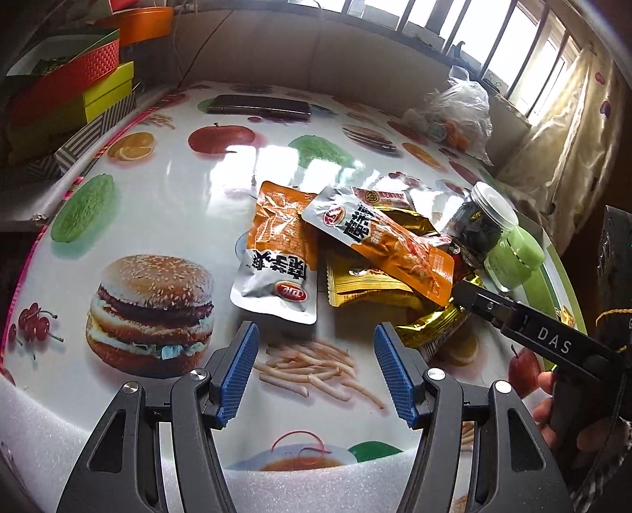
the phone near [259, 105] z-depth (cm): 32
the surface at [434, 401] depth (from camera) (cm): 7
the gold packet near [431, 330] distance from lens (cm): 14
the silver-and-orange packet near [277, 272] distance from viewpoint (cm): 15
